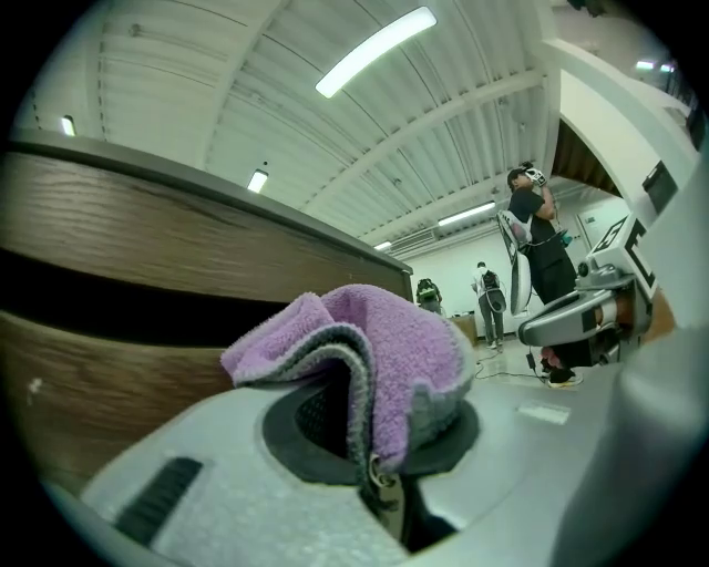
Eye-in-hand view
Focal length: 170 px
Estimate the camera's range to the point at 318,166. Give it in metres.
2.197 metres
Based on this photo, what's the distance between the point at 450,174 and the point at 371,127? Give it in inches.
61.9 inches
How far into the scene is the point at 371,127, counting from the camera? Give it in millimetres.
1666 millimetres
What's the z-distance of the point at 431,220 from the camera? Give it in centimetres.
373.2 centimetres
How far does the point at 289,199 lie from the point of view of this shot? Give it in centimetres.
279.8 centimetres
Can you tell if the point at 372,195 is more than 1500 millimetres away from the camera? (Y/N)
Y
